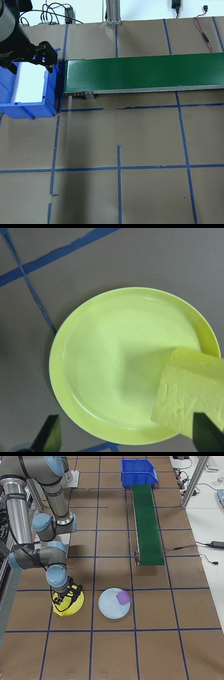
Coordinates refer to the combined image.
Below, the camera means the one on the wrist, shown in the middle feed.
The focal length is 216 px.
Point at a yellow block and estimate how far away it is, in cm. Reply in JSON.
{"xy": [197, 398], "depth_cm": 19.7}
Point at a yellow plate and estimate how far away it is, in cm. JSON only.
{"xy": [113, 368], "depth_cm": 25.5}
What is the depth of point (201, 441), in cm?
13.1
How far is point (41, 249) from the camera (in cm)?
22.4
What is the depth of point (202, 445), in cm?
13.0
